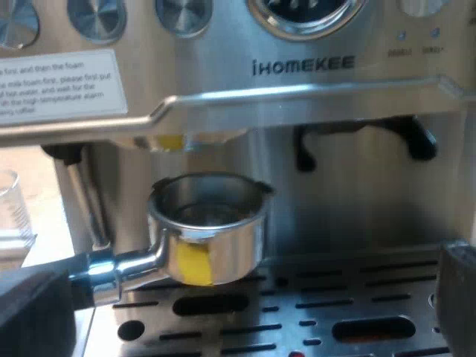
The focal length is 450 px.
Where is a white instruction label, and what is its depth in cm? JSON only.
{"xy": [62, 85], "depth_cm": 17.3}
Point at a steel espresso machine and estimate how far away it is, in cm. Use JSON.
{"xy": [265, 161], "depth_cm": 32.5}
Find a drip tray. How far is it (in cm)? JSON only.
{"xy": [366, 306], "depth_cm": 32.3}
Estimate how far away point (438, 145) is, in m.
0.326
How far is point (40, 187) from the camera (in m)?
0.592
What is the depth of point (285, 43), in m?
0.171
